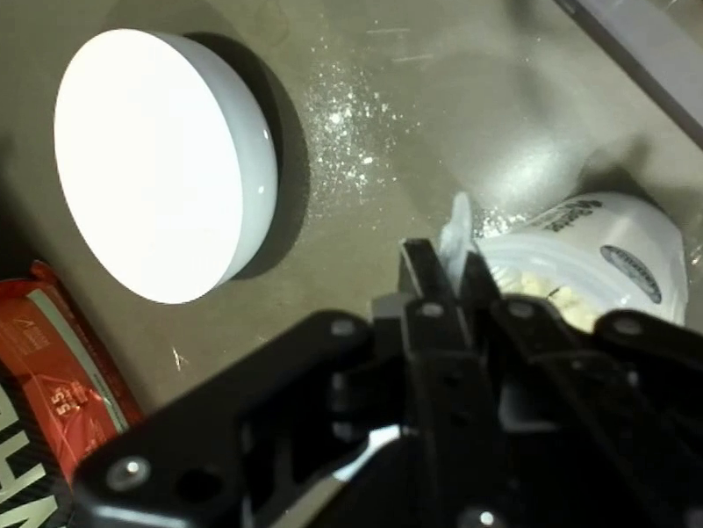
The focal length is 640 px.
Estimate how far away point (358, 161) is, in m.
0.374
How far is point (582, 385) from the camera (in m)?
0.096
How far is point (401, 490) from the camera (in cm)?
8.3
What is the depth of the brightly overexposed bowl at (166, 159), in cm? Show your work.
Physical size ≈ 15.8 cm
Opposite edges: (108, 31), (219, 284)
Apparent size = √((219 − 108)² + (284 − 31)²) = 276 px
Distance = focal length × physical size ÷ apparent size = 640 × 15.8 ÷ 276 = 36.6 cm
